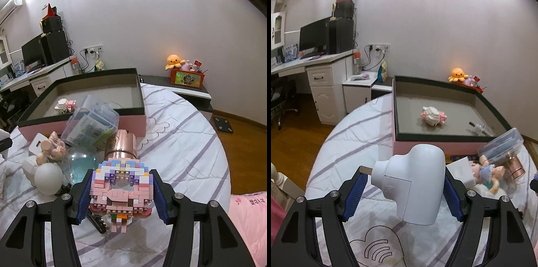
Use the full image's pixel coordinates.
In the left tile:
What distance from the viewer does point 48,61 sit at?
96.2 centimetres

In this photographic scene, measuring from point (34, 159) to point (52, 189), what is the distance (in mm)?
54

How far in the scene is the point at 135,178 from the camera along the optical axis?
96 millimetres

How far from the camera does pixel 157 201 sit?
0.273 ft

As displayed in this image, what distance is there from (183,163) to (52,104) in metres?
0.391

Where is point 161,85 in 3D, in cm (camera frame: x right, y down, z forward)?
(26.2, -44.5, 110.4)

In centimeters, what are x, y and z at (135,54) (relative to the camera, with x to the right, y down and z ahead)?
(4.0, -85.2, 116.7)

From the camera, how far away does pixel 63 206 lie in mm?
57

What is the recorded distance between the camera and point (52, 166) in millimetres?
140

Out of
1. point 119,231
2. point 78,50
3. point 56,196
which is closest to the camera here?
point 119,231

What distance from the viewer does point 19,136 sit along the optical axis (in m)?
0.241

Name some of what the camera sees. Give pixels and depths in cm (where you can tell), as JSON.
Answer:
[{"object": "striped quilt", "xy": [181, 144], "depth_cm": 21.0}, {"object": "clear plastic container", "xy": [92, 123]}, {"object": "white power bank", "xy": [36, 145], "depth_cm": 16.5}, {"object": "copper cylinder", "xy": [121, 146], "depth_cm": 16.5}, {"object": "doll", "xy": [54, 146], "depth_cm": 15.4}, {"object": "clear globe", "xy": [81, 164]}]

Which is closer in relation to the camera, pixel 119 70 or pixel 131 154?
pixel 131 154

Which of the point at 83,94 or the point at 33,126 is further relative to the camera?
the point at 83,94

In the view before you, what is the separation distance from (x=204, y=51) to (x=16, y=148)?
158.7 centimetres

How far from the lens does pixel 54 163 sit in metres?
0.149

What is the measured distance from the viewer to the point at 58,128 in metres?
0.208

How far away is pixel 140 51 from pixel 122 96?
3.696ft
